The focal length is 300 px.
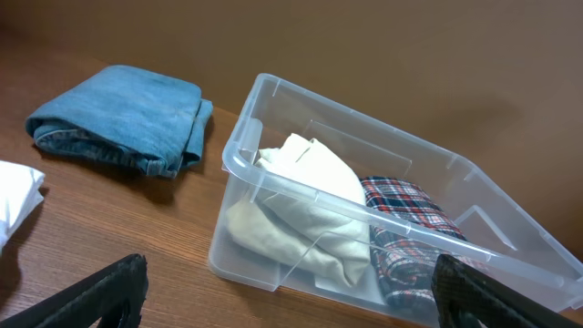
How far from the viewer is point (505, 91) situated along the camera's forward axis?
0.55 m

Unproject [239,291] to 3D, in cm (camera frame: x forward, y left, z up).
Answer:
(27.7, 5.1, -11.9)

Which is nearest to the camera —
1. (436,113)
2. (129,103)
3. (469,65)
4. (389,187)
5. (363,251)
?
(363,251)

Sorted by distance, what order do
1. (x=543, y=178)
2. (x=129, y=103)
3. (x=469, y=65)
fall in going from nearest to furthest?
1. (x=129, y=103)
2. (x=469, y=65)
3. (x=543, y=178)

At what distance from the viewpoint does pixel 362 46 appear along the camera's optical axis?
0.53 metres

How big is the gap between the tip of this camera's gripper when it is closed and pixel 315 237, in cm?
15.4

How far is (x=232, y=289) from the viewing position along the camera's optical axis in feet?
0.91

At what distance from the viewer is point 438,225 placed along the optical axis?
1.282ft

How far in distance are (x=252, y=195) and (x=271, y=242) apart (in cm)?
5.5

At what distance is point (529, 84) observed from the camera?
0.54m

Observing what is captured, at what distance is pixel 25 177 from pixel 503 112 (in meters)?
0.72

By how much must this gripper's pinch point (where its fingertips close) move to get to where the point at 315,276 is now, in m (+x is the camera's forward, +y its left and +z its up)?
(0.192, -0.023, -0.075)

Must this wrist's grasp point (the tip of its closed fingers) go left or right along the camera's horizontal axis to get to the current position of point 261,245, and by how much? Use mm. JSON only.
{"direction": "left", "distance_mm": 26}

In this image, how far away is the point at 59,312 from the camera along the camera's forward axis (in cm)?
6.1

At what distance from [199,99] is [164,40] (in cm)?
15.2

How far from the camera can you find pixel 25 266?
22.2 cm

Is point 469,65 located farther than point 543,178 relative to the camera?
No

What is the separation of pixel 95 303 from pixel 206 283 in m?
0.21

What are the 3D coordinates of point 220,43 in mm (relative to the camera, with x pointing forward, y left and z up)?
(536, 132, 221)

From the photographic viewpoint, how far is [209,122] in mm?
535

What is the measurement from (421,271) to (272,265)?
138 mm

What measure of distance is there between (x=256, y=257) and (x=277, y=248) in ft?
0.08

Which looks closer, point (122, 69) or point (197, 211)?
point (197, 211)

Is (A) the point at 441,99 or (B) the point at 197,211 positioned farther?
(A) the point at 441,99

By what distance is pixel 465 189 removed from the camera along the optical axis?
477mm

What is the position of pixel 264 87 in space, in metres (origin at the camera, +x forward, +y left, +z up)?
(0.406, 0.039, 0.107)

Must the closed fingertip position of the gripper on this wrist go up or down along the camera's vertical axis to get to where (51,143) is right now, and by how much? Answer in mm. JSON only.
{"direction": "up", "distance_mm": 57}
